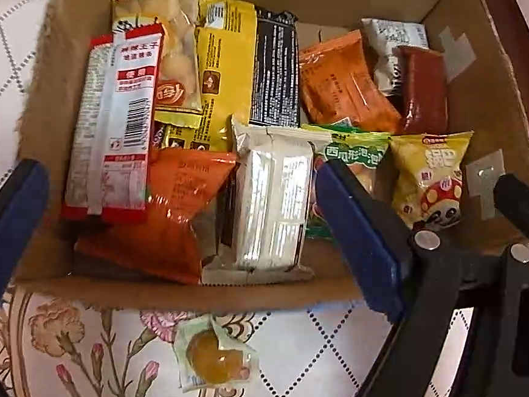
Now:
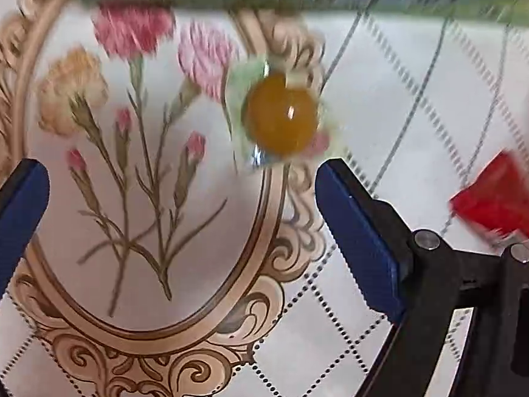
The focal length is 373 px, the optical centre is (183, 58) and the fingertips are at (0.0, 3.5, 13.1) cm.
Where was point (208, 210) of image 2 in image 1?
out of view
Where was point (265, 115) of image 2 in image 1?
[204, 355]
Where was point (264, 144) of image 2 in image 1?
[202, 373]
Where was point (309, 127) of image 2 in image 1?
[236, 366]
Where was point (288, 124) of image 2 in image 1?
[221, 364]
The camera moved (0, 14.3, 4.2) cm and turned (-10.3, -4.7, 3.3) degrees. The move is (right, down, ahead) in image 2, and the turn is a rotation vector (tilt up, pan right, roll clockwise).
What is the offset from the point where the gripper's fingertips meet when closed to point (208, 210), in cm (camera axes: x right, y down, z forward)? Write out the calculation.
Match in image 1: out of view, so can't triangulate
Depth ≈ 18.8 cm
Right of the camera ≈ 1.3 cm
Down from the camera ≈ 8.2 cm
Offset = (right, down, depth) - fingertips = (1.3, 8.2, 18.8) - (0.0, 3.5, 13.1) = (1.3, 4.7, 5.7) cm
Between the fingers? no
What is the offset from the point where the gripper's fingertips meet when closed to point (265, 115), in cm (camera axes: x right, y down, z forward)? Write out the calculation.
Match in image 1: (204, 355)
Lens distortion: too large to triangulate
Depth ≈ 17.9 cm
Right of the camera = (x - centre x) × depth / focal length = (265 - 183) × 17.9 / 373 = 3.9 cm
Down from the camera = (y - centre y) × depth / focal length = (115 - 58) × 17.9 / 373 = 2.7 cm
Offset = (right, down, depth) - fingertips = (3.9, 2.7, 17.9) - (0.0, 3.5, 13.1) = (3.9, -0.8, 4.8) cm
Between the fingers? no
